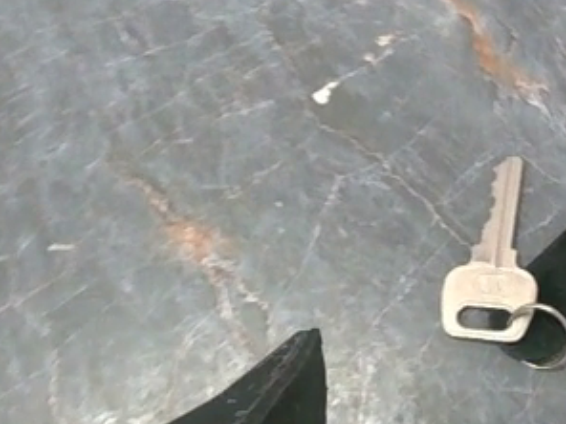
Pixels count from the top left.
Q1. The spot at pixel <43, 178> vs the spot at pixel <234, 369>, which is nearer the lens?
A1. spot at pixel <234, 369>

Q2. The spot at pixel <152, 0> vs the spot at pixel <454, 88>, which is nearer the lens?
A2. spot at pixel <454, 88>

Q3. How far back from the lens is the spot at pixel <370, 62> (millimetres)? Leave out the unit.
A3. 245

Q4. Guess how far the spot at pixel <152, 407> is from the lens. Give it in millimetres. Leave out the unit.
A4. 225

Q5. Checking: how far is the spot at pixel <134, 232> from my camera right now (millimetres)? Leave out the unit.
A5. 245

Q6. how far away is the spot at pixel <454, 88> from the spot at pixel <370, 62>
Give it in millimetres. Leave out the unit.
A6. 27

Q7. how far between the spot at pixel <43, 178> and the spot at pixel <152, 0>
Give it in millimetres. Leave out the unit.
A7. 64

